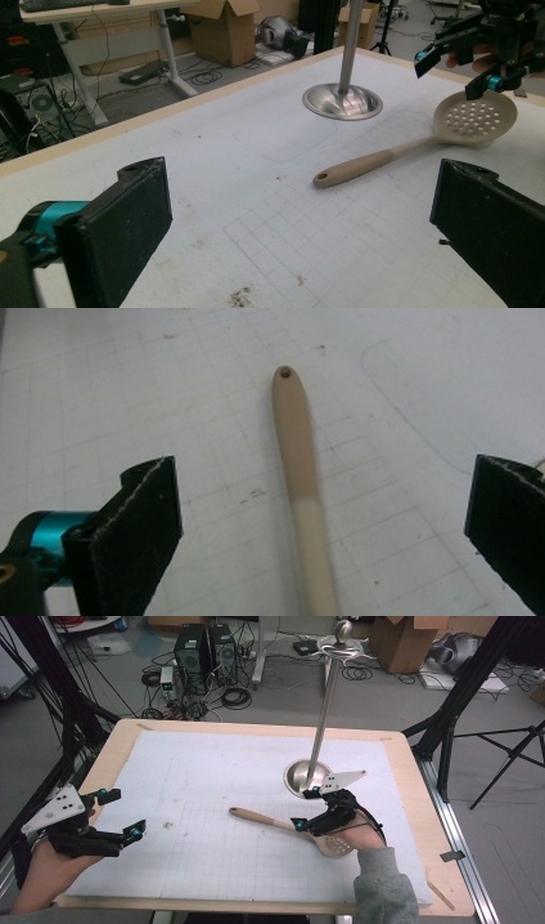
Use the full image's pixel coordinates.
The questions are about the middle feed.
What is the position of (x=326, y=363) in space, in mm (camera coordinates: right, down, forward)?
(42, -78, 289)

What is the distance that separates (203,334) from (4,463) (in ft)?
0.60

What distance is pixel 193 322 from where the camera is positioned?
34.3cm

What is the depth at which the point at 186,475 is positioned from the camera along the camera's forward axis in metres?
0.23

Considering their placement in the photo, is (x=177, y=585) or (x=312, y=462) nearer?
(x=177, y=585)

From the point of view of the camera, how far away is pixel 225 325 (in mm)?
335

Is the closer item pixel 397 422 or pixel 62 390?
pixel 397 422

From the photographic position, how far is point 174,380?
294 mm

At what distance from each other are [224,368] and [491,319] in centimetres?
22.9

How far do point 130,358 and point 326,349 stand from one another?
0.543 ft

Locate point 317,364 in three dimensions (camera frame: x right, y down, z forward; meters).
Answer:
(0.035, -0.076, 0.289)

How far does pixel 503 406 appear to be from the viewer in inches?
9.65

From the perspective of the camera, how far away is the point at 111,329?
0.35 meters

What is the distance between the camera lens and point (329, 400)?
0.865 ft

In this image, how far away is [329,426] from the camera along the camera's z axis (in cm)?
24.9

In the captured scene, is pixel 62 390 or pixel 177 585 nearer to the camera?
pixel 177 585

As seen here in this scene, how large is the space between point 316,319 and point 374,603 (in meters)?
0.25

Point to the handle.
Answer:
(303, 463)
